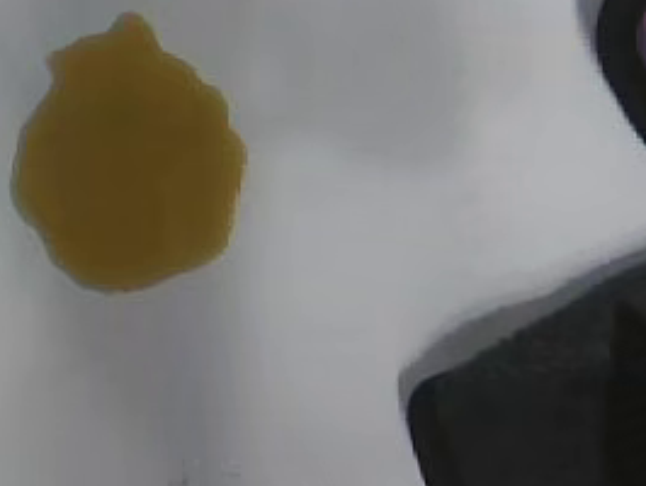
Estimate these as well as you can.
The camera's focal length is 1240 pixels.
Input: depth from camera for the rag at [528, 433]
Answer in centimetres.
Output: Estimated at 27.8 centimetres.
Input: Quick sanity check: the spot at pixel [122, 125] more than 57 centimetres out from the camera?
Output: no
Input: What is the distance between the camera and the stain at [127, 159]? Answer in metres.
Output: Its depth is about 0.313 metres.
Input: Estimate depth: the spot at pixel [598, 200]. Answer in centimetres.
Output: It's 28.2 centimetres away.
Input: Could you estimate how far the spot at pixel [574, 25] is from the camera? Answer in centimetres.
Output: 27.9 centimetres or so.
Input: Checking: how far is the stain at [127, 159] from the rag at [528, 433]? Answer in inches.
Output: Roughly 4.5 inches in a straight line.
